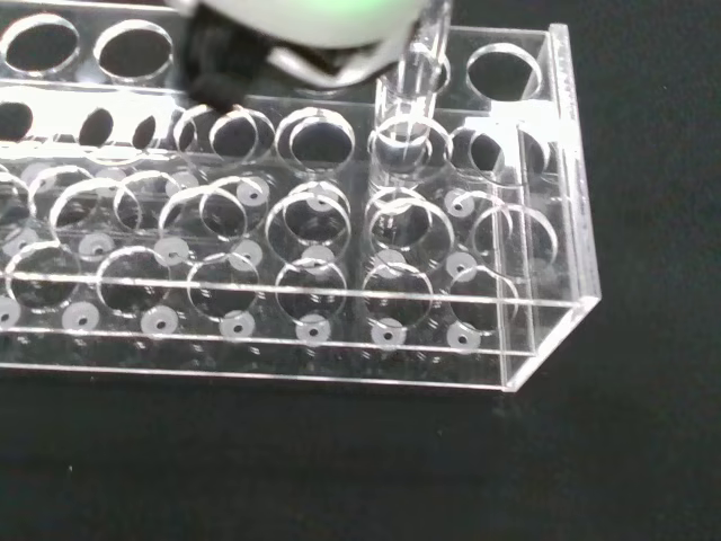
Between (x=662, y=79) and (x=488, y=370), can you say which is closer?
(x=488, y=370)

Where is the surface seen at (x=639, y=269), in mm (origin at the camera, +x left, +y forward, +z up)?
(-95, 239, 1)

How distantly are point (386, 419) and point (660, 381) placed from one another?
0.292ft

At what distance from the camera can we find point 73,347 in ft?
0.700

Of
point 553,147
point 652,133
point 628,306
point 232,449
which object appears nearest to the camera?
point 553,147

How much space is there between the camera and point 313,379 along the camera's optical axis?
8.45 inches

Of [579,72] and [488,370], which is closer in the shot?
[488,370]

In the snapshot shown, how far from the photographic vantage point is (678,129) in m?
0.267

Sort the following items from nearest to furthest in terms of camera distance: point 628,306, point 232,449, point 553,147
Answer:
1. point 553,147
2. point 232,449
3. point 628,306

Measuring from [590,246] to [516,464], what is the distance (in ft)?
0.271

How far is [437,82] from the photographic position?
18.4 cm

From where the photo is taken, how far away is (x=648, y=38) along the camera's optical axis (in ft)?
0.938

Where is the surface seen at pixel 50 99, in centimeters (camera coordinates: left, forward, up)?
(8.0, 17.7, 4.4)

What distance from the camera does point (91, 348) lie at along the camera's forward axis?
214mm

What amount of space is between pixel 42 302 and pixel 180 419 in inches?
2.30

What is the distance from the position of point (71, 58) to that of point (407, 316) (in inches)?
4.76

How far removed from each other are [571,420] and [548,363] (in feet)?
0.063

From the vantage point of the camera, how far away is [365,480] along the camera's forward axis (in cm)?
20.3

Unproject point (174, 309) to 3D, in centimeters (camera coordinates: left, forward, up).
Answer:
(6.0, 21.8, -1.2)

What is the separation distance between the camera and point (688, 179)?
0.257 metres

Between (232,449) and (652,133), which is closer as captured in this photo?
(232,449)

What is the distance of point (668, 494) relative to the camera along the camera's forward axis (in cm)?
20.6

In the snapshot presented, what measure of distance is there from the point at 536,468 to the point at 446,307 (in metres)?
0.056
